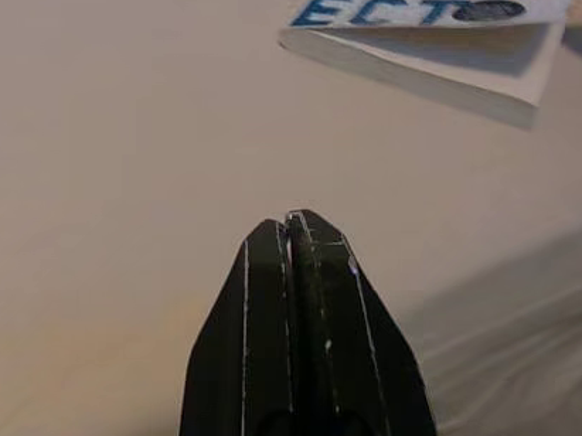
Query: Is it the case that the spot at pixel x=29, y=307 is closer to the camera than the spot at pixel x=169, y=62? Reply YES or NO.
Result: YES.
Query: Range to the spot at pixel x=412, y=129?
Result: About 28.4 centimeters.
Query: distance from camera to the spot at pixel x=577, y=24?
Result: About 32.3 centimeters.
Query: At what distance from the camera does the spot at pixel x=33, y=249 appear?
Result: About 25.3 centimeters.
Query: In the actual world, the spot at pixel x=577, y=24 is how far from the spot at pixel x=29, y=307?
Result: About 31.4 centimeters.
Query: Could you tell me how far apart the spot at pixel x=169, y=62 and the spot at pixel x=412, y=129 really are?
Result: About 13.8 centimeters.
